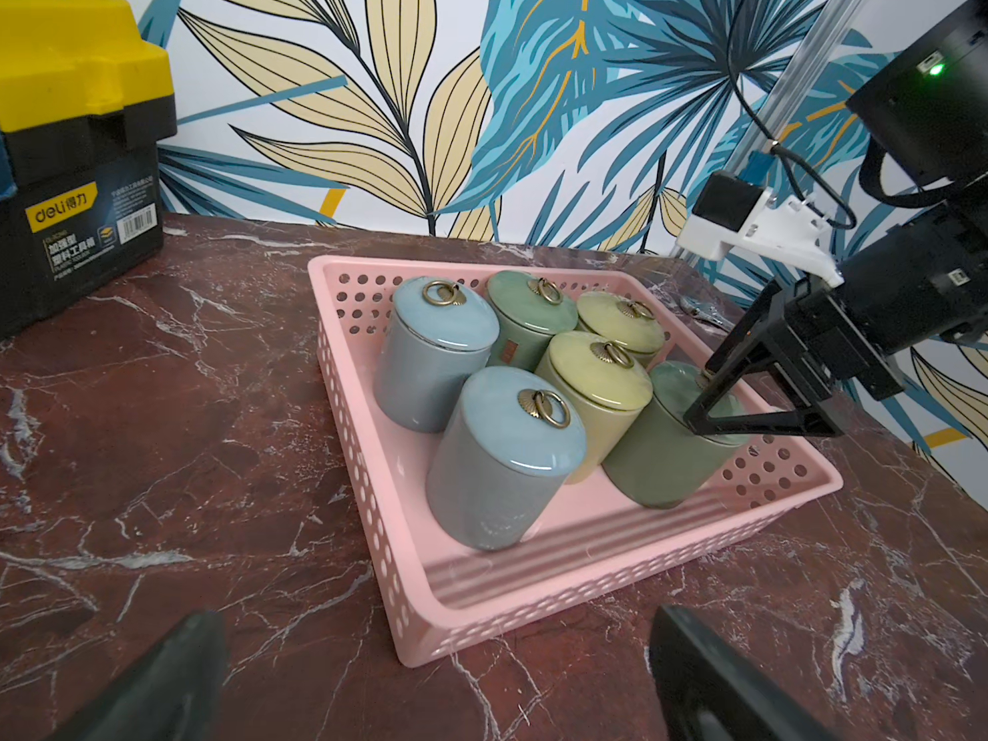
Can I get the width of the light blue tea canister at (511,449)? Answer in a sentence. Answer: The breadth of the light blue tea canister at (511,449) is about 71 mm.
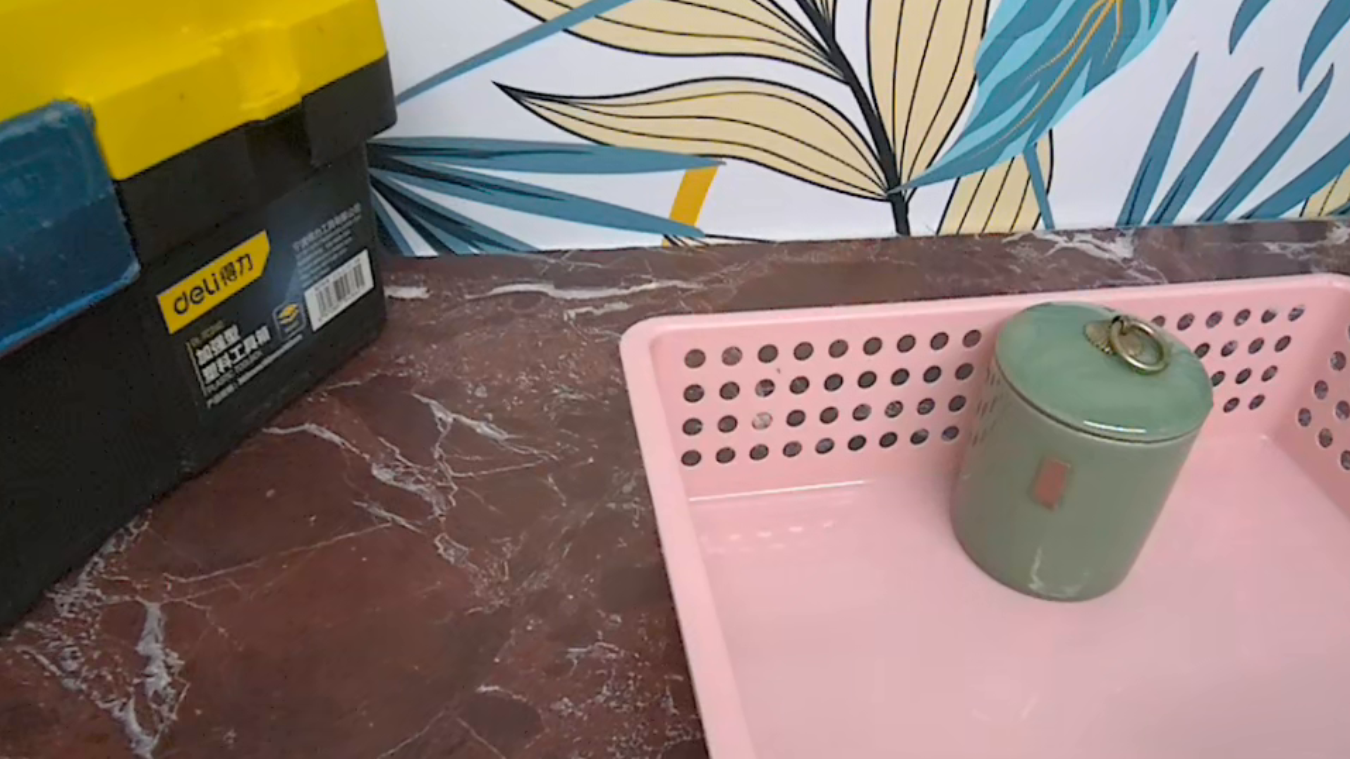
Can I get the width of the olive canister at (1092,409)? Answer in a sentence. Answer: The breadth of the olive canister at (1092,409) is about 74 mm.
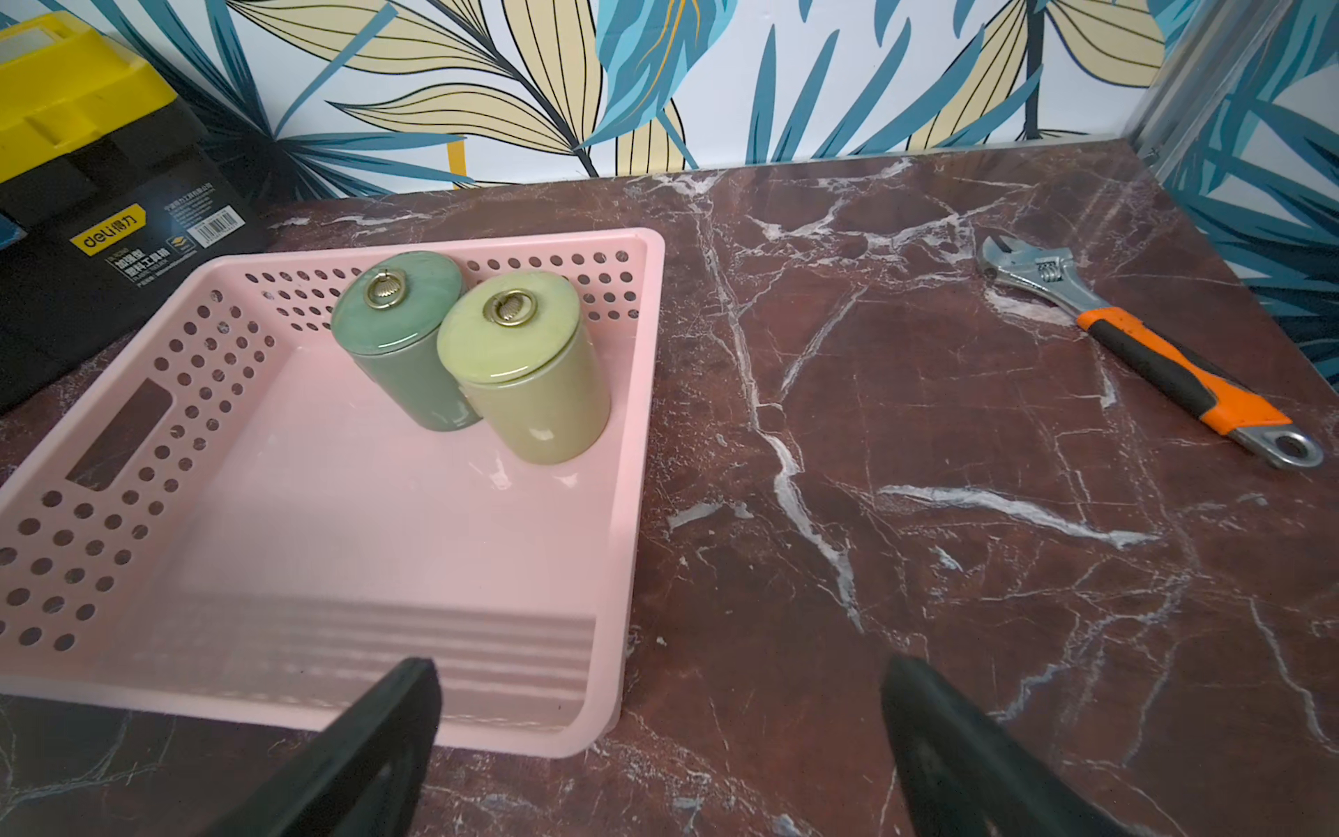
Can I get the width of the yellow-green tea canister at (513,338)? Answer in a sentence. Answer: The breadth of the yellow-green tea canister at (513,338) is about 73 mm.
